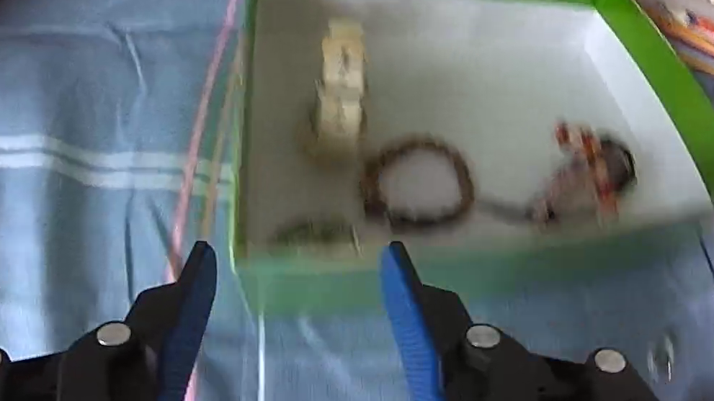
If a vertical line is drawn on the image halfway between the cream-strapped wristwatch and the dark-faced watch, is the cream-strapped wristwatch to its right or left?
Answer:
left
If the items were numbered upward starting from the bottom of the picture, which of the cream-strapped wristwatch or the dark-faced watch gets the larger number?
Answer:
the cream-strapped wristwatch
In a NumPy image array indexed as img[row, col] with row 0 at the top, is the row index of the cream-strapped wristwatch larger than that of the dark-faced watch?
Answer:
no
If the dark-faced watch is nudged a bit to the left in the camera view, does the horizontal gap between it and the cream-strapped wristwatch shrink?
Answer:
yes
